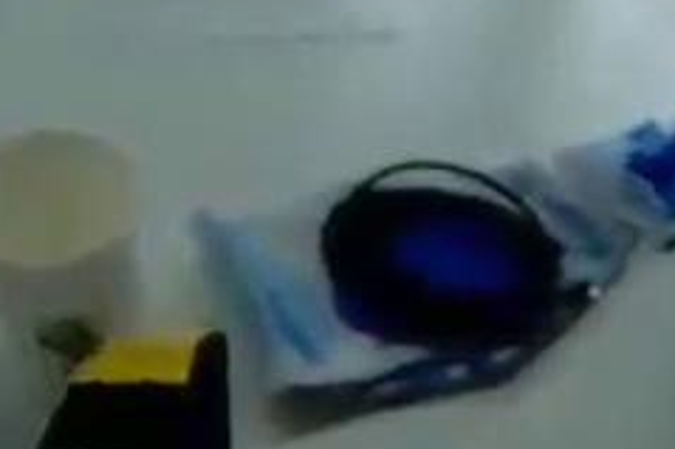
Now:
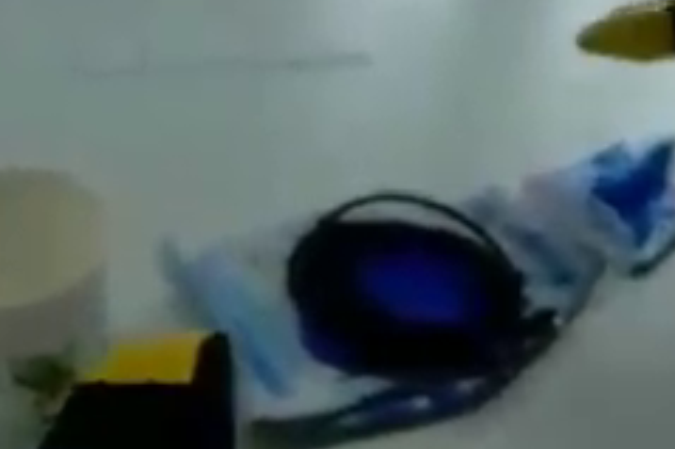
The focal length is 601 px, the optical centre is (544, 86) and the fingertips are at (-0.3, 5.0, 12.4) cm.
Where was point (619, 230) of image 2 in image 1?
[654, 203]
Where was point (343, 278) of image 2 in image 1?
[377, 246]
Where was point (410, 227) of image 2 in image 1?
[445, 194]
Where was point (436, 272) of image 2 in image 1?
[471, 240]
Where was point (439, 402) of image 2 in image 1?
[474, 370]
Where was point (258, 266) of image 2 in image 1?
[292, 233]
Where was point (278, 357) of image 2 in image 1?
[312, 324]
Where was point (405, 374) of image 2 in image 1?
[440, 342]
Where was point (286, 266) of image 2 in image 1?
[320, 234]
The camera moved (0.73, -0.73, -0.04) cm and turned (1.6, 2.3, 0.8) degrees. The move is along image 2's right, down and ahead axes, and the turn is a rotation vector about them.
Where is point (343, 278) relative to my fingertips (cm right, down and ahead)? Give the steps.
Match in image 1: (377, 246)
Lens distortion: too large to triangulate
Depth ~ 26.1 cm
Right of the camera ~ -9.4 cm
Down from the camera ~ 9.0 cm
From the fingertips = (right, down, depth) - fingertips = (-9.4, 9.0, 26.1) - (-0.3, 5.0, 12.4) = (-9.1, 4.0, 13.7) cm
Between the fingers? no
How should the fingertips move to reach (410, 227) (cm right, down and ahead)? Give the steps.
Match in image 1: (445, 194)
Lens distortion: too large to triangulate
Depth ~ 31.1 cm
Right of the camera ~ -7.2 cm
Down from the camera ~ 7.6 cm
From the fingertips = (right, down, depth) - fingertips = (-7.2, 7.6, 31.1) - (-0.3, 5.0, 12.4) = (-6.9, 2.6, 18.7) cm
Between the fingers? no
